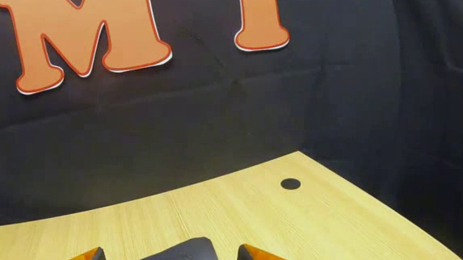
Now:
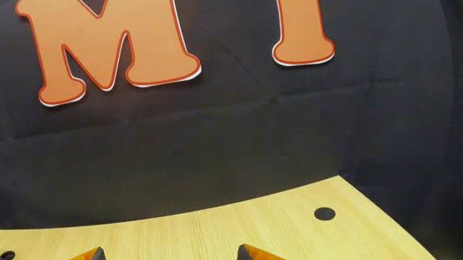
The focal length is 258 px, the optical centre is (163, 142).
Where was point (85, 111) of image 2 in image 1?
[61, 97]
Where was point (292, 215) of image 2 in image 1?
[260, 187]
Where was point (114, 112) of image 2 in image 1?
[89, 98]
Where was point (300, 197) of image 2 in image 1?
[266, 171]
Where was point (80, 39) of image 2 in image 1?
[59, 29]
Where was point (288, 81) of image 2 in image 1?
[248, 65]
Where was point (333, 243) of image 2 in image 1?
[303, 208]
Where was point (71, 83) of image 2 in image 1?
[49, 71]
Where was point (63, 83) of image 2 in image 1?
[41, 71]
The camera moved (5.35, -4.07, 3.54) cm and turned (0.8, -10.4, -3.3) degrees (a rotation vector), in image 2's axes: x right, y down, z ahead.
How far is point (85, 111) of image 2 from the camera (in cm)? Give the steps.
In image 1: (61, 97)
Lens distortion: too large to triangulate
Depth ≈ 56.0 cm
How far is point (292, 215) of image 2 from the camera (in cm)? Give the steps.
In image 1: (260, 187)
Lens distortion: too large to triangulate
Depth ≈ 54.9 cm
